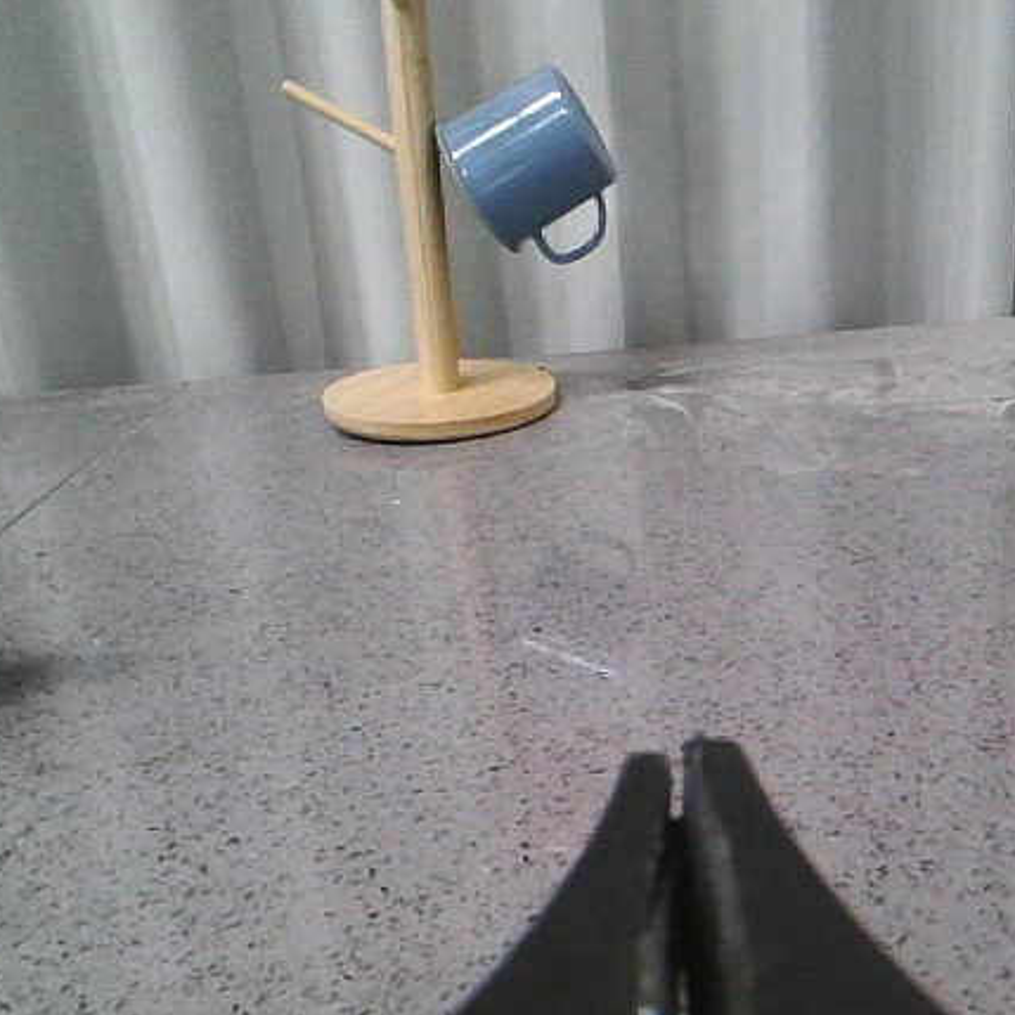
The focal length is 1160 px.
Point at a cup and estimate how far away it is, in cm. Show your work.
Location: (528, 154)
Edges: (479, 209), (601, 140)
Apparent span = sqrt((601 - 479)^2 + (209 - 140)^2) = 140 px
Actual span: about 6.9 cm
Depth = focal length * actual span / apparent span = 1160 * 6.9 / 140 = 57.2 cm
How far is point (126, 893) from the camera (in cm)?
27.4
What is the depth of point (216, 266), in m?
0.738
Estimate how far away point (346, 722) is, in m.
0.340
